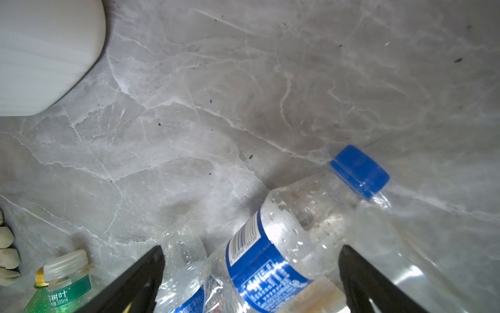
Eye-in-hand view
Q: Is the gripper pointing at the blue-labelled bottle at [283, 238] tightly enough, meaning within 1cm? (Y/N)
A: N
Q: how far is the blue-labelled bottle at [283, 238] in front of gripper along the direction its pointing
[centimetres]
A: Looks like 1.2cm.
